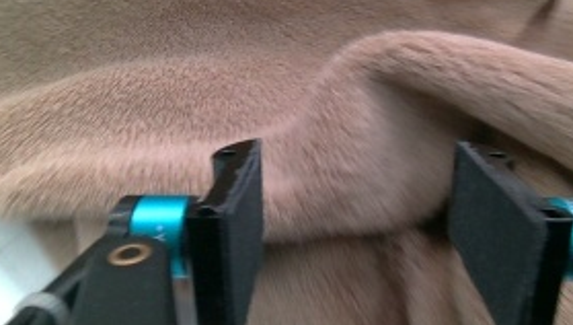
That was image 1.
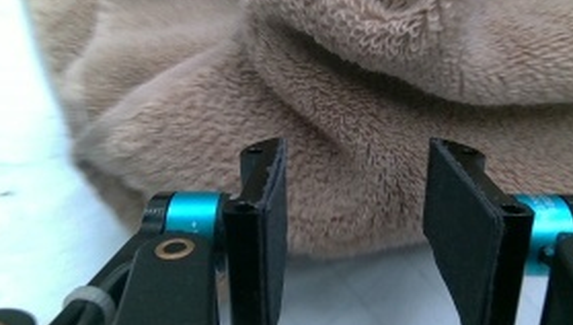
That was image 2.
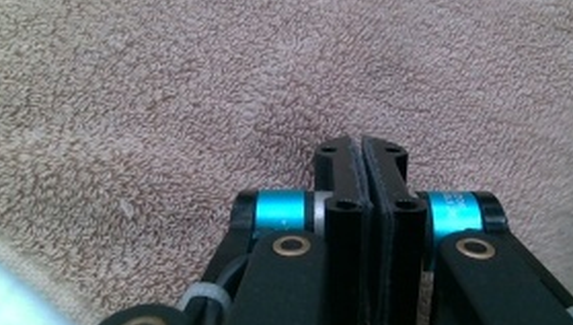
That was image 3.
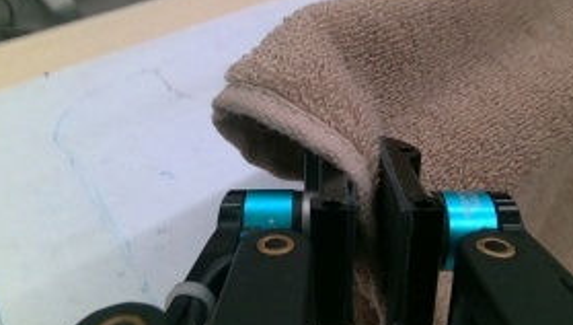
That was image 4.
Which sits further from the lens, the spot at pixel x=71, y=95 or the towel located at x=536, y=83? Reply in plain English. Probably the spot at pixel x=71, y=95.
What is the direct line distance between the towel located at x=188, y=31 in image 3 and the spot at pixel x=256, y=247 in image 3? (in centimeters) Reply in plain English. 9.9 centimetres or so.
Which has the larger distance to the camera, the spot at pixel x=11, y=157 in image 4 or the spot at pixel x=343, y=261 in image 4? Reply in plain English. Looks like the spot at pixel x=11, y=157 in image 4.
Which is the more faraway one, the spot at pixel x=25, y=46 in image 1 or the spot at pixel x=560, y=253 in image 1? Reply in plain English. the spot at pixel x=25, y=46 in image 1
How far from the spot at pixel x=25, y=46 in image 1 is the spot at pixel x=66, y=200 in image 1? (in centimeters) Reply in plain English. Best guess: 7.6 centimetres.
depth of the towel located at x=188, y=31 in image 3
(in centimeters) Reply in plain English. Around 14.8 centimetres.
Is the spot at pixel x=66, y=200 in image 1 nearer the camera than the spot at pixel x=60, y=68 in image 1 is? yes
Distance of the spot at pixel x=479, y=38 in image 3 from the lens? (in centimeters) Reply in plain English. Roughly 16.3 centimetres.
